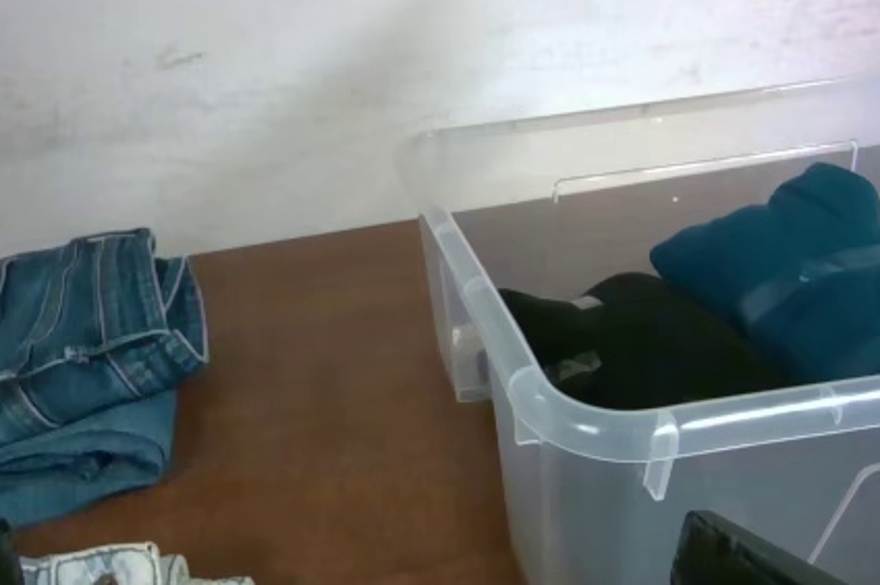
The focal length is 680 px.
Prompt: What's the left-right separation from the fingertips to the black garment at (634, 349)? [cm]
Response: Right by 13.1 cm

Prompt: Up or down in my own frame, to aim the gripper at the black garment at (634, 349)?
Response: Down

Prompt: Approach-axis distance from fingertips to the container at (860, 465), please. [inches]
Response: 3.1 in

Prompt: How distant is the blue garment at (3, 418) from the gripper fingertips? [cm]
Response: 30.4 cm

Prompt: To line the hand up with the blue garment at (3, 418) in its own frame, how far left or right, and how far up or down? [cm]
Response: Left by 17.8 cm / down by 12.6 cm

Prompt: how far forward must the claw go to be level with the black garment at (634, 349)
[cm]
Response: 20.2 cm

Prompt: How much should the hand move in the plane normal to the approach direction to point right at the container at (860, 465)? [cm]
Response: Right by 14.4 cm / down by 4.9 cm

